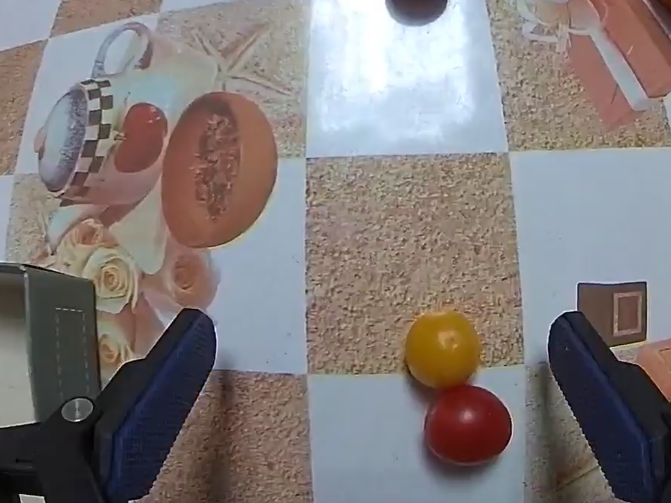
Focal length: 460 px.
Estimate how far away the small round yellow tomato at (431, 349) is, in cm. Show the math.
Actual span ≈ 2.0 cm
Edges: (404, 349), (479, 349)
Span in the image = 479 - 404 = 75 px
Depth = focal length × actual span / span in the image = 460 × 2.0 / 75 = 12.3 cm
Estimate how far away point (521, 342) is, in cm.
12.6
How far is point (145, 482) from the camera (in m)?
0.064
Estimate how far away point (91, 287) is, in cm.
12.6
